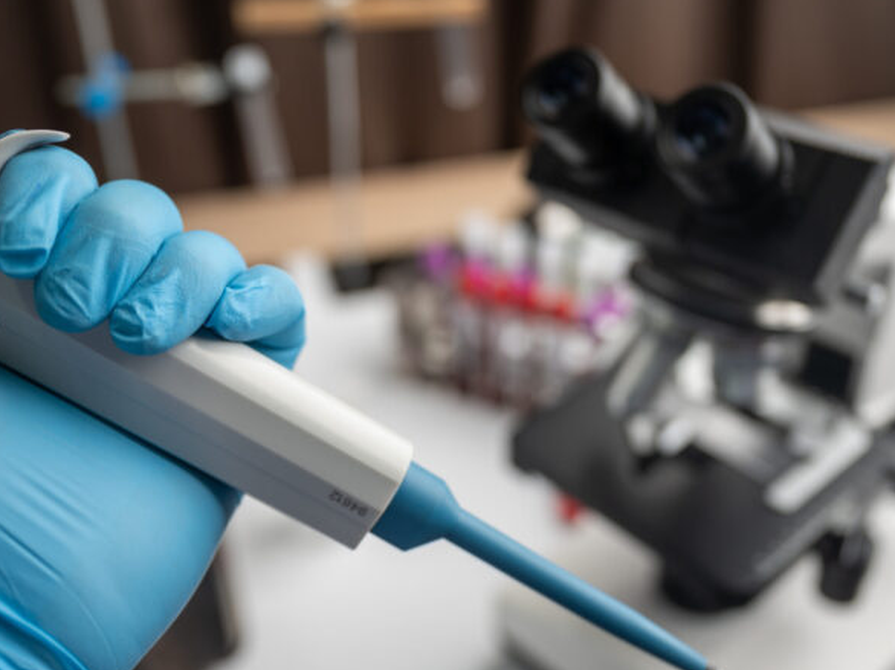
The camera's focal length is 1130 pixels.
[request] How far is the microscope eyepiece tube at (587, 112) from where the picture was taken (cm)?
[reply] 35.7 centimeters
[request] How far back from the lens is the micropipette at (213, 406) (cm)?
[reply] 27.4 centimeters
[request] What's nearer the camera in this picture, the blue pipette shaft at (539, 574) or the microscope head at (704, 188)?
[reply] the blue pipette shaft
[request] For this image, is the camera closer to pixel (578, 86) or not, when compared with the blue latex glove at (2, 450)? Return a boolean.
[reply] false
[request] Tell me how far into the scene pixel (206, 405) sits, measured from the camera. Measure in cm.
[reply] 27.4 centimeters
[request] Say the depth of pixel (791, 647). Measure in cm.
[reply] 45.2 centimeters
